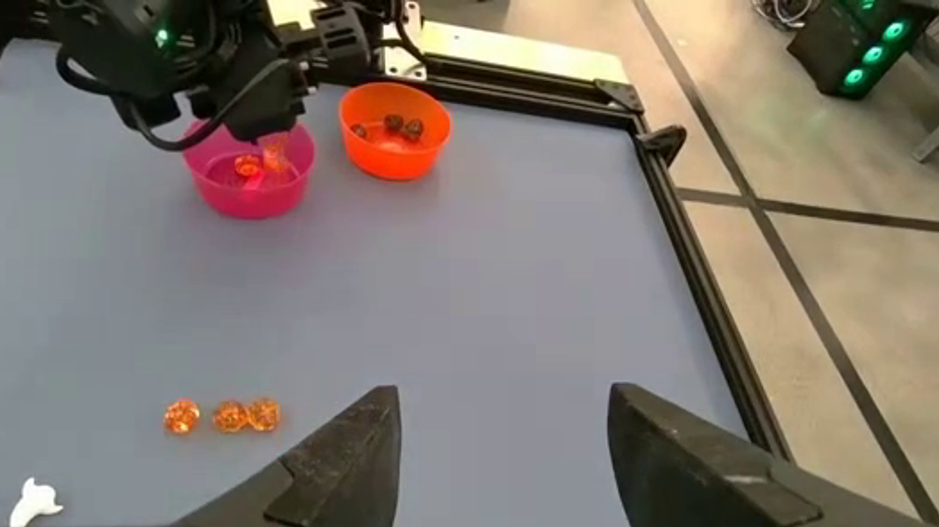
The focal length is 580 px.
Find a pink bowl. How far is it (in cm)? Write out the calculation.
Position in the image: (257, 198)
Edges: (193, 175), (311, 169)
Size in pixels = √((311 − 193)² + (175 − 169)²) = 118 px
Real size ≈ 10.9 cm
Distance = focal length × real size ÷ size in pixels = 580 × 10.9 ÷ 118 = 53.6 cm
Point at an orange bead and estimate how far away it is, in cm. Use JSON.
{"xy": [181, 418], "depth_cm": 40.4}
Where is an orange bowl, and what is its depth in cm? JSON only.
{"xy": [396, 158], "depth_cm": 58.4}
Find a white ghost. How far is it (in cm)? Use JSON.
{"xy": [38, 495], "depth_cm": 36.0}
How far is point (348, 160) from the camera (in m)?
0.612
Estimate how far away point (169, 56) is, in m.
0.331
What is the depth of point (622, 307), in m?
0.574
